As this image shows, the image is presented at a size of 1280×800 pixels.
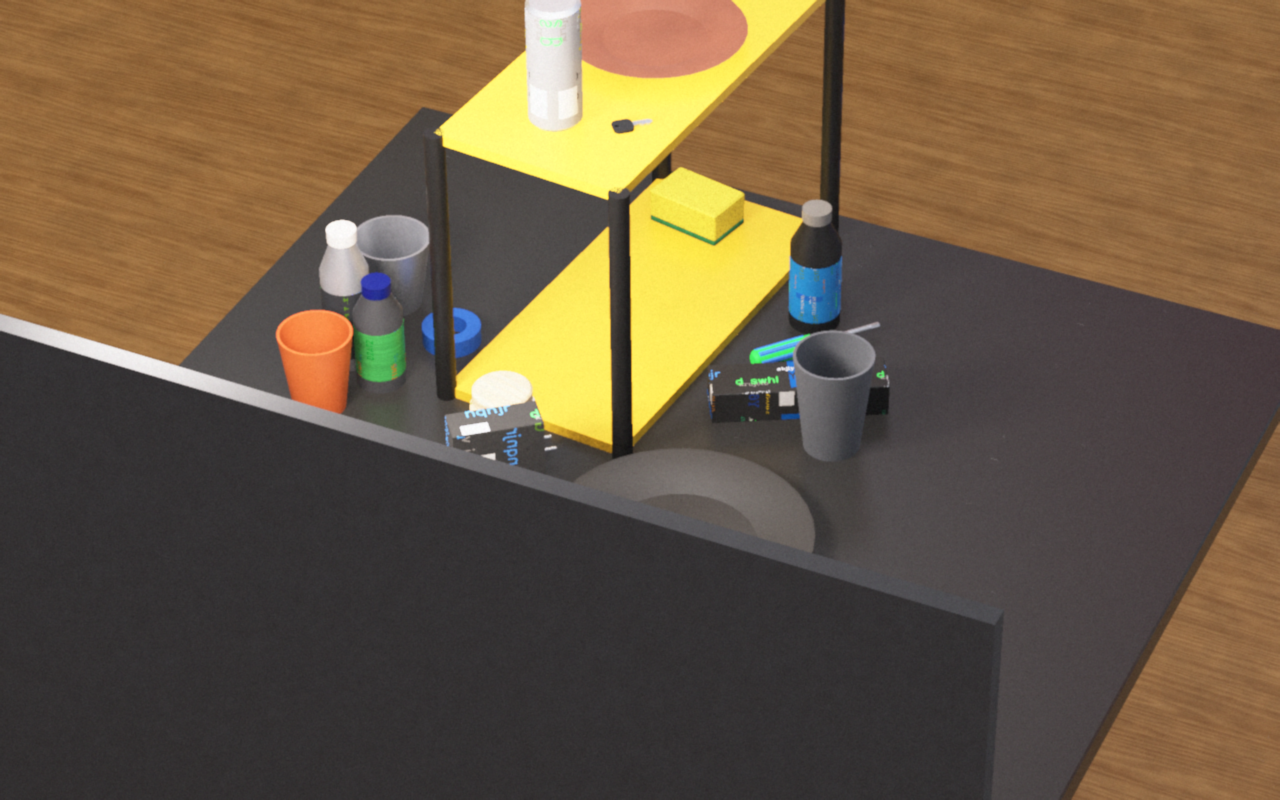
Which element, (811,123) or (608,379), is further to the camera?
(811,123)

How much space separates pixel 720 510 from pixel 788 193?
6.050 ft

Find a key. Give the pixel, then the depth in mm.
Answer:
[628,125], 3614 mm

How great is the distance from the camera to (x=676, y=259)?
13.028 ft

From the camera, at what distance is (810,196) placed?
5.437 m

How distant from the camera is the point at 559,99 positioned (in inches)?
141.16

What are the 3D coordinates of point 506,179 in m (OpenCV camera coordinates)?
(-0.146, -0.242, 4.113)

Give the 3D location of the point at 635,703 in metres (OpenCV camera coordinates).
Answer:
(-0.004, 0.254, 3.142)

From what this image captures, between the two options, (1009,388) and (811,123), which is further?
(811,123)

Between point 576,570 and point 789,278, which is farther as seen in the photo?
point 789,278

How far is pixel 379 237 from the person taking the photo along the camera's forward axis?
12.872ft

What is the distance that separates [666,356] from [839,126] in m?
0.316

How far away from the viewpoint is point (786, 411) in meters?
3.763

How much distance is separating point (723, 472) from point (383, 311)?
382 mm

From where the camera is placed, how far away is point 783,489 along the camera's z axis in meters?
3.656

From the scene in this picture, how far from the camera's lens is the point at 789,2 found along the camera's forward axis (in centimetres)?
379.6

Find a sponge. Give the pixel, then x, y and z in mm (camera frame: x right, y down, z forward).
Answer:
(697,206), at (61, -205, 3979)

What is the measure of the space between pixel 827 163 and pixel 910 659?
1081 millimetres

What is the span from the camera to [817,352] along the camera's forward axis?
3.708 m
